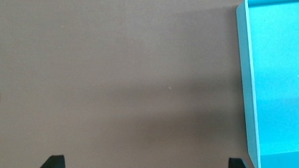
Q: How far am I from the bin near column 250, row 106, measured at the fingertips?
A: Distance is 35.3 centimeters.
